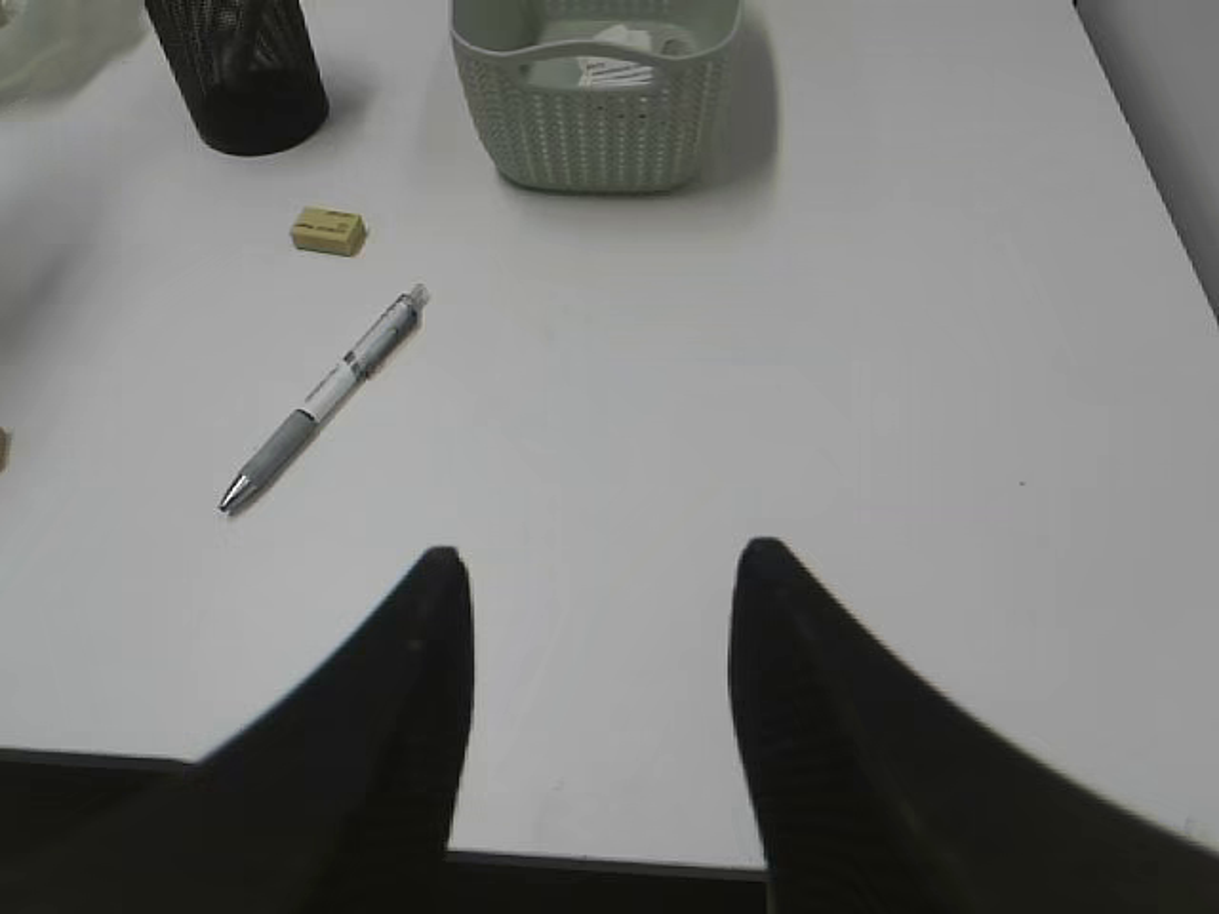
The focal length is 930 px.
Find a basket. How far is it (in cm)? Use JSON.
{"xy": [557, 134], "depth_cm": 48.2}
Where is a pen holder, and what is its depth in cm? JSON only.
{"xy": [242, 65], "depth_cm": 50.7}
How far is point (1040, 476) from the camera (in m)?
0.401
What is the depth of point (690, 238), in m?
0.497
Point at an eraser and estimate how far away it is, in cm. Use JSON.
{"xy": [324, 229], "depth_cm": 49.1}
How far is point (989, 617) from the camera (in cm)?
36.2
